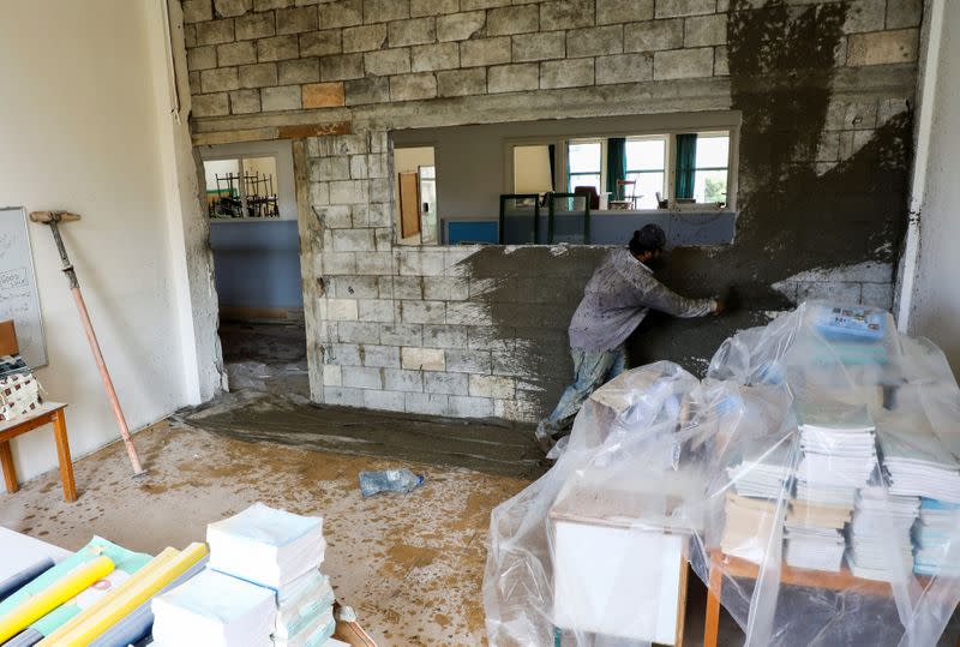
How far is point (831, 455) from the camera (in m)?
1.711
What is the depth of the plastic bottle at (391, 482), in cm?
352.0
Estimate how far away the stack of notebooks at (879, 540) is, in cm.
167.7
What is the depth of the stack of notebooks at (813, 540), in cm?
173.6
